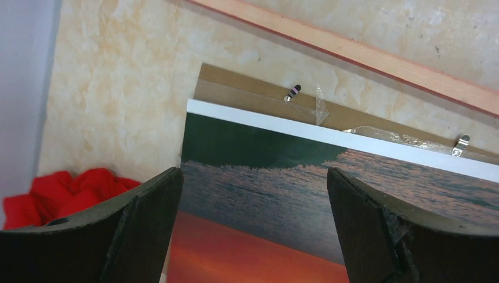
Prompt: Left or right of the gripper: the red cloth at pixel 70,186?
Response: left

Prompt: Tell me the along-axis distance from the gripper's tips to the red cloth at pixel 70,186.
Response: about 3.9 inches

